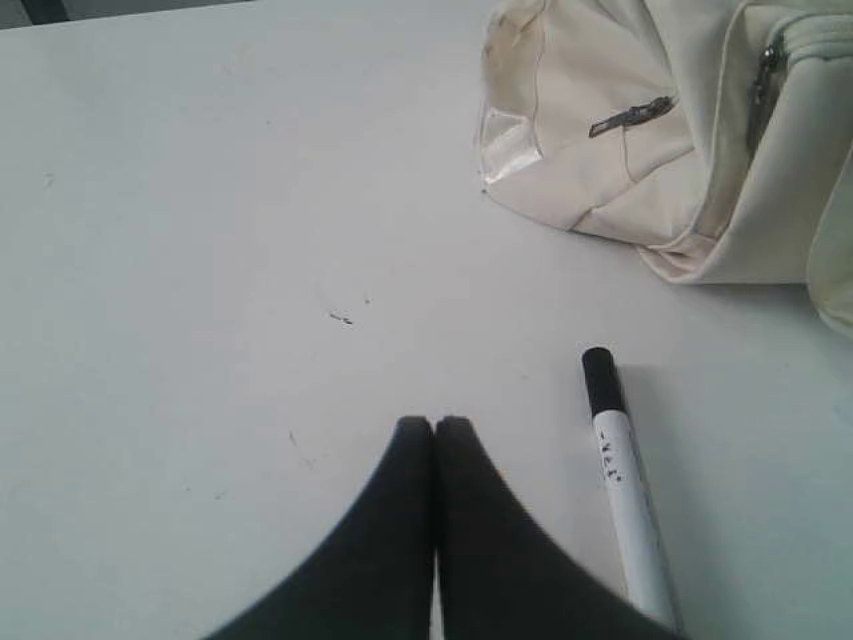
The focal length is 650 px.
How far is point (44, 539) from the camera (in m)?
0.245
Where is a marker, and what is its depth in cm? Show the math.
Position in the image: (625, 500)
Edge pixels: (608, 494), (646, 487)
Span in pixels = √((646 − 608)² + (494 − 487)²) = 39 px
Physical span ≈ 1.3 cm
Distance = focal length × physical span ÷ span in pixels = 650 × 1.3 ÷ 39 = 21.7 cm
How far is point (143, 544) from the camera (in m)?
0.240
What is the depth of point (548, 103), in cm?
38.1
